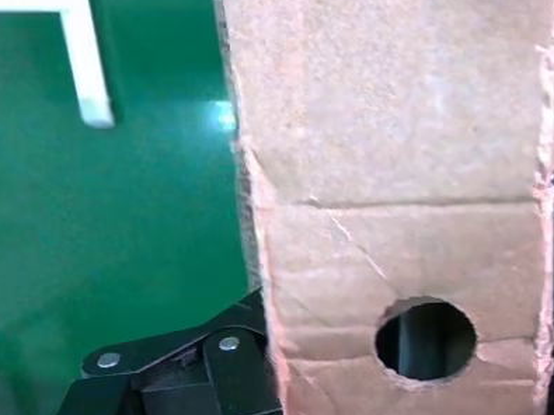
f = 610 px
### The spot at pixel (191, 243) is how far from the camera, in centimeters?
roughly 138.1 centimeters

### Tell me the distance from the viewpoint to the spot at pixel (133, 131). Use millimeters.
roughly 1322 millimeters

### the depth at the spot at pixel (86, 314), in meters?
roughly 1.633 meters

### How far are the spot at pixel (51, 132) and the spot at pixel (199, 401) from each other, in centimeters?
roughly 139.7 centimeters

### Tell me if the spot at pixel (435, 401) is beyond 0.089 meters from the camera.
yes

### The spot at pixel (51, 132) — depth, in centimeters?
roughly 142.2 centimeters

